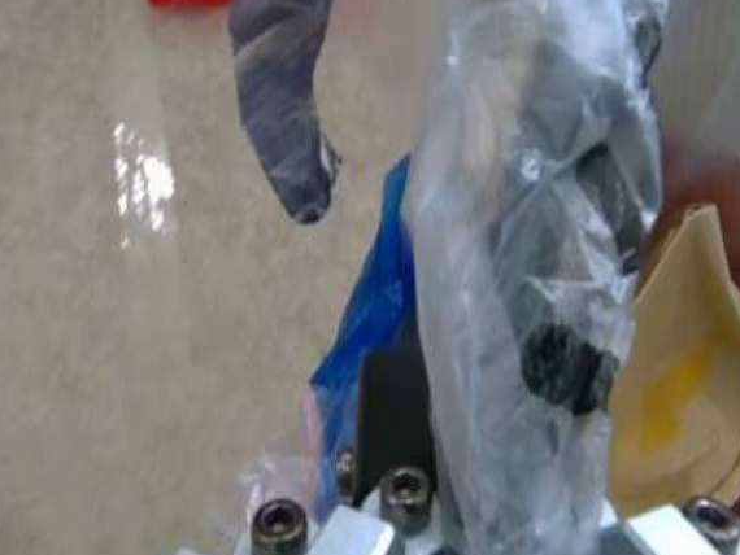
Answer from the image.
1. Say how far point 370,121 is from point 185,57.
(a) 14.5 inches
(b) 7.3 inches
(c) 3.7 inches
b
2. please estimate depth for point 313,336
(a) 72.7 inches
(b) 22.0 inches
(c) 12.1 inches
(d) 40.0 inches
b
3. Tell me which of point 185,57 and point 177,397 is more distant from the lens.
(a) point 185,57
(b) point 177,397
a
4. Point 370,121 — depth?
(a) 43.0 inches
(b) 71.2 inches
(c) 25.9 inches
c
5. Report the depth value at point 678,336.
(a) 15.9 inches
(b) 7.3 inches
b
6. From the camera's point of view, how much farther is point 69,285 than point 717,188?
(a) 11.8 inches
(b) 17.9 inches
a
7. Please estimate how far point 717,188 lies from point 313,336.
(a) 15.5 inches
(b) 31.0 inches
a
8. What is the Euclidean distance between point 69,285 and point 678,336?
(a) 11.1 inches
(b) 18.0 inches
b
